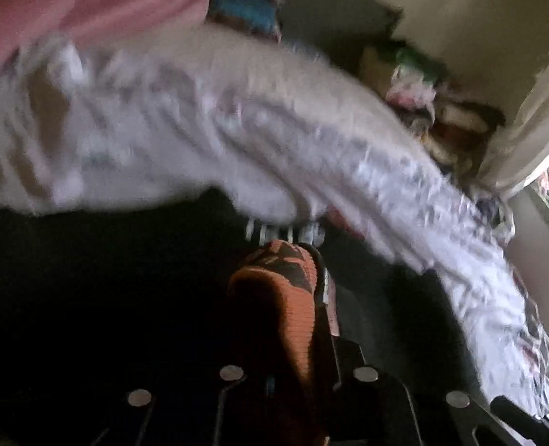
Q: Find the depth of the spot at (x=363, y=286). In inches, please.
A: about 11.2 inches
Q: Find the depth of the spot at (x=115, y=217). In inches, please.
A: about 8.2 inches
Q: Find the depth of the spot at (x=78, y=187). In inches, please.
A: about 8.4 inches
Q: Find the depth of the spot at (x=457, y=107). In inches, please.
A: about 59.0 inches
Q: Find the depth of the spot at (x=248, y=155). In inches, please.
A: about 15.3 inches
Q: Find the depth of the spot at (x=473, y=111). In inches, please.
A: about 61.2 inches
